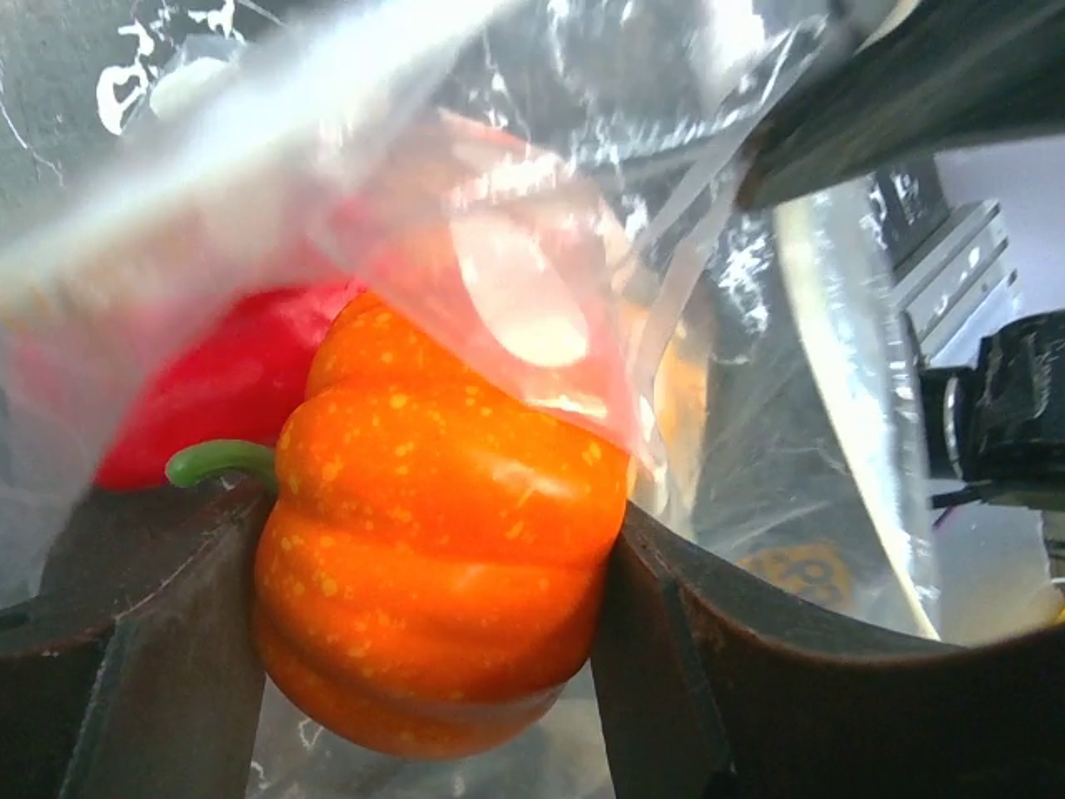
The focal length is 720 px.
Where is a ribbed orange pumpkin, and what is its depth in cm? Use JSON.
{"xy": [440, 533], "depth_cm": 9.4}
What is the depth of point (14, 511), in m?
0.191
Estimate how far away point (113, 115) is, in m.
0.210
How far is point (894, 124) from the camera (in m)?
0.089
